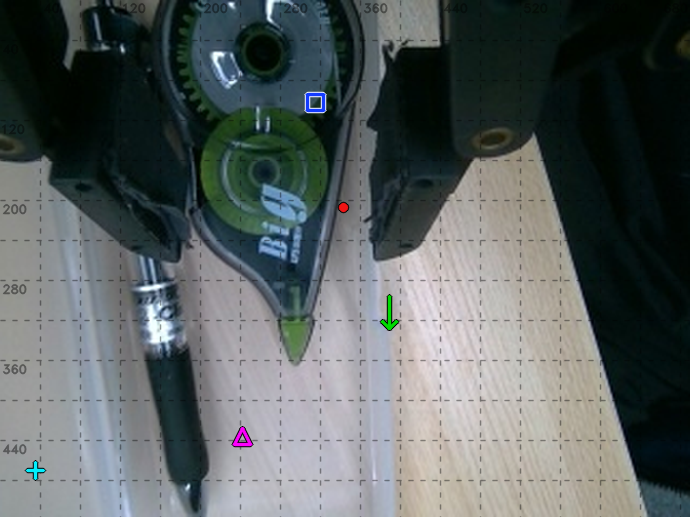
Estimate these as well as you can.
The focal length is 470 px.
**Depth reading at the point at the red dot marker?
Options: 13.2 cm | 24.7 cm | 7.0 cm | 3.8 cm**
13.2 cm

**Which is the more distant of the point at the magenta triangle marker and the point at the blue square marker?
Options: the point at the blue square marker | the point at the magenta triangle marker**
the point at the magenta triangle marker

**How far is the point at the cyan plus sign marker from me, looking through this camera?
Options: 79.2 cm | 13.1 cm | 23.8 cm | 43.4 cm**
13.1 cm

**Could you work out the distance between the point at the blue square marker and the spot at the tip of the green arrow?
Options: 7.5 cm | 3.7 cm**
7.5 cm

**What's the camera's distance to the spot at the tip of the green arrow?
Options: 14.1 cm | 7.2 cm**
14.1 cm

